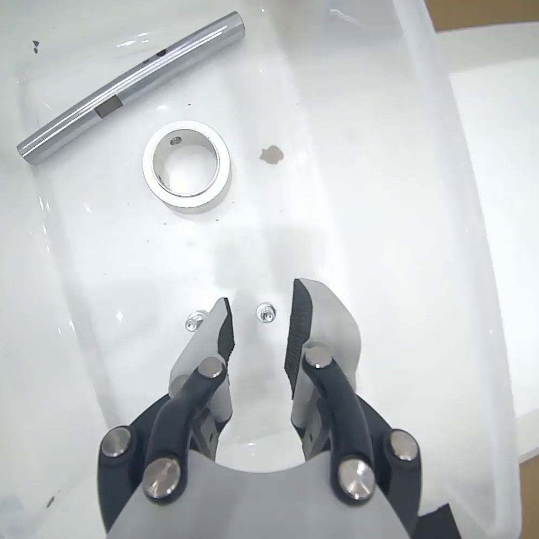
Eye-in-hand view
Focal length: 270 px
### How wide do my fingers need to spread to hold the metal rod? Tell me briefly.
Probably around 1.5 centimeters.

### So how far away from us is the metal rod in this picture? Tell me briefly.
15.1 centimeters or so.

